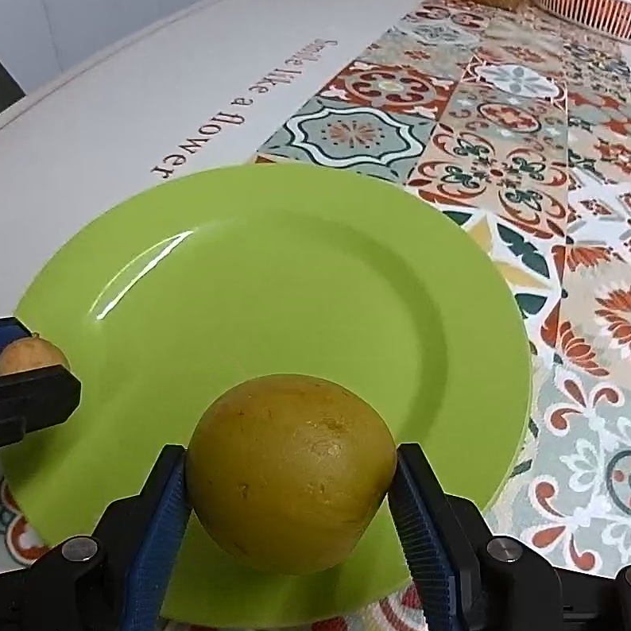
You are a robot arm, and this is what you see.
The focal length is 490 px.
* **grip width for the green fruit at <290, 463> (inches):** 1.6
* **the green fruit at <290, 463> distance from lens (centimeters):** 8.9
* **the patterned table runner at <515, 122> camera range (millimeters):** 325
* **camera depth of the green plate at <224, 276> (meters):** 0.223
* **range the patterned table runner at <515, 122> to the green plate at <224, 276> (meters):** 0.262
